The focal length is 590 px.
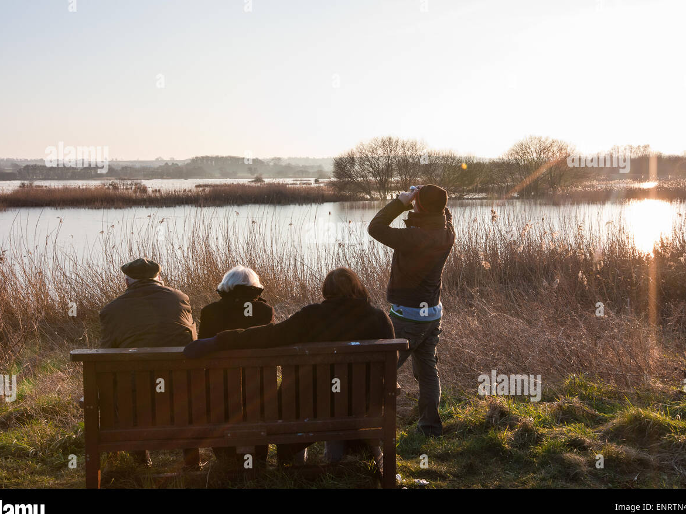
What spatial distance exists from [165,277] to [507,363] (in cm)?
563

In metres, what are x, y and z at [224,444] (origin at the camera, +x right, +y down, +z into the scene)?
(-0.57, 0.90, 2.79)

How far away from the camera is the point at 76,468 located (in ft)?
11.5

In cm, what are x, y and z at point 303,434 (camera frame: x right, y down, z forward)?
(-19, 87, 287)

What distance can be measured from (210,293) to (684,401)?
6386mm

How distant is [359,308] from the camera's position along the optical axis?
9.99 feet

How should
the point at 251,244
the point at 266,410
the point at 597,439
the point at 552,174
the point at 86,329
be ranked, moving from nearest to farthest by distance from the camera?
the point at 266,410 → the point at 597,439 → the point at 86,329 → the point at 251,244 → the point at 552,174

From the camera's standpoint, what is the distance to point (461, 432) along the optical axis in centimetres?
395

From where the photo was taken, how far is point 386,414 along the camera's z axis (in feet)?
9.57

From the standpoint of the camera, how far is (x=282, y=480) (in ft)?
10.1

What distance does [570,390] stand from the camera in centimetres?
463

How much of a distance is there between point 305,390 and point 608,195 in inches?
772

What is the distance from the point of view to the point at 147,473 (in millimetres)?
3275

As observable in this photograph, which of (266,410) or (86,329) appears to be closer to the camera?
(266,410)

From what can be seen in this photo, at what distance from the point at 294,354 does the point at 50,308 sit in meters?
6.53

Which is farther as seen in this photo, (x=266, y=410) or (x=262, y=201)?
(x=262, y=201)

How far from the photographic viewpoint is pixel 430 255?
12.2ft

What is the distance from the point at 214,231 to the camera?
33.3 ft

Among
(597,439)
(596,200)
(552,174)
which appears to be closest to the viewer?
(597,439)

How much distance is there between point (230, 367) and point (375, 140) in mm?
34880

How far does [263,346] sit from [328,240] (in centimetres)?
851

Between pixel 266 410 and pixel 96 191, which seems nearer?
pixel 266 410

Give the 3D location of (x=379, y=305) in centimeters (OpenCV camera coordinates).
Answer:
(48, 65, 774)
